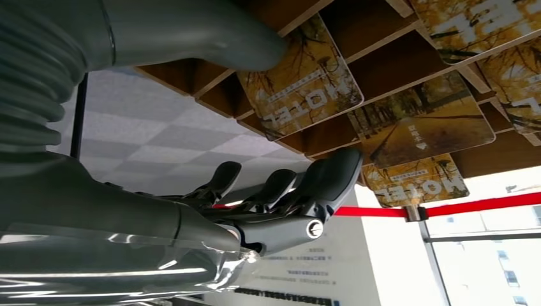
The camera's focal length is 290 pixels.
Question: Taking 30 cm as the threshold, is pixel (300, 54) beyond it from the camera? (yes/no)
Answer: No.

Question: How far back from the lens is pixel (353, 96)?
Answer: 13.0 cm.

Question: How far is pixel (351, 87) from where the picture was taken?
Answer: 12.9 cm.

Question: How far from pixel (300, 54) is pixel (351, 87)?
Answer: 2.9 cm.

